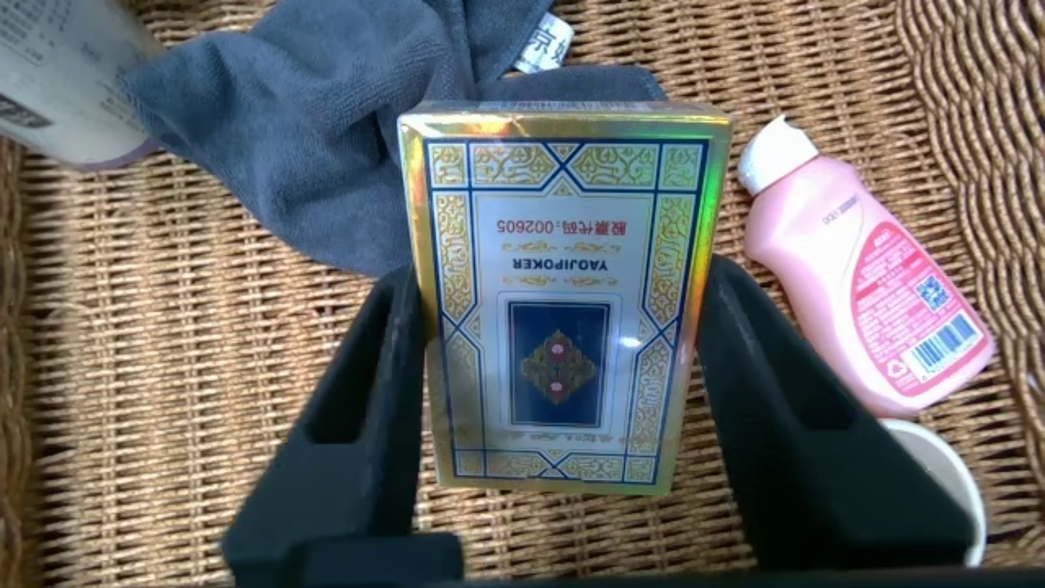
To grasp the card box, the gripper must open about 6 centimetres.
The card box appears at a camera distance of 11 centimetres.
